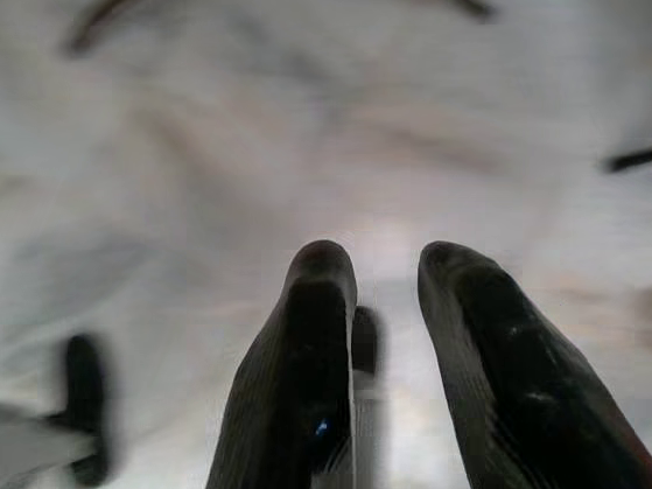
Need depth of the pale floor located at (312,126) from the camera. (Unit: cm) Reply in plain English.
The pale floor located at (312,126) is at a depth of 73.2 cm.
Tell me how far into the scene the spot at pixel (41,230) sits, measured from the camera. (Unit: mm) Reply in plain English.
Along the camera's viewing axis, the spot at pixel (41,230) is 748 mm out.
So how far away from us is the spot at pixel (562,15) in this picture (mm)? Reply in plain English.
Along the camera's viewing axis, the spot at pixel (562,15) is 755 mm out.
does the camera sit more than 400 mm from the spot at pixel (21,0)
Yes
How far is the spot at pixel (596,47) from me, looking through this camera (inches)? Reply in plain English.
The spot at pixel (596,47) lies at roughly 29.6 in from the camera.
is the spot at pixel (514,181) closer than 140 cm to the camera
Yes
